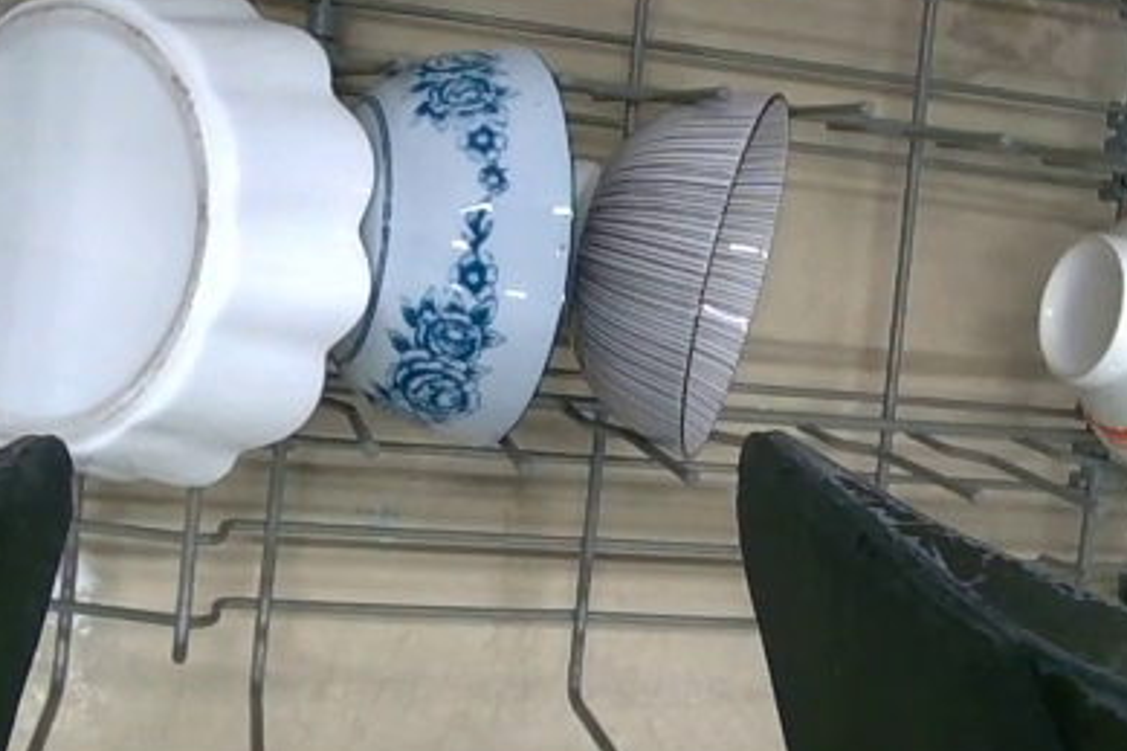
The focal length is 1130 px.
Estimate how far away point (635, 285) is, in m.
0.30
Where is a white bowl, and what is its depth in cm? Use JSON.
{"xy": [131, 256], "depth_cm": 26.8}
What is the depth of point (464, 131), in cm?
28.4
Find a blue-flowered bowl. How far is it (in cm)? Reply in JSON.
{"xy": [464, 230], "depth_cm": 27.7}
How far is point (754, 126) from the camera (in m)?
0.30
